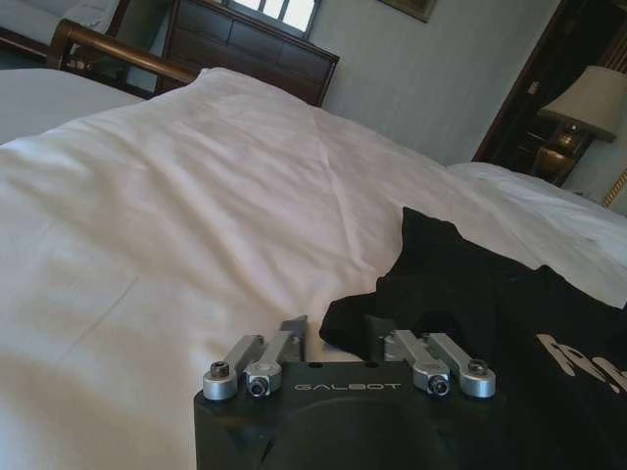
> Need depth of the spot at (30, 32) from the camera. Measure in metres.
2.25 metres
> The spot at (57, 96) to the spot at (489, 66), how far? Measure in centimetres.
333 centimetres
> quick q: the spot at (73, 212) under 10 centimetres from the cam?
no
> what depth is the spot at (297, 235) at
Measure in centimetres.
32 centimetres
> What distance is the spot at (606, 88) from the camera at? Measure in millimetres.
2041 millimetres
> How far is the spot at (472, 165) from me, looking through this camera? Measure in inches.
64 inches
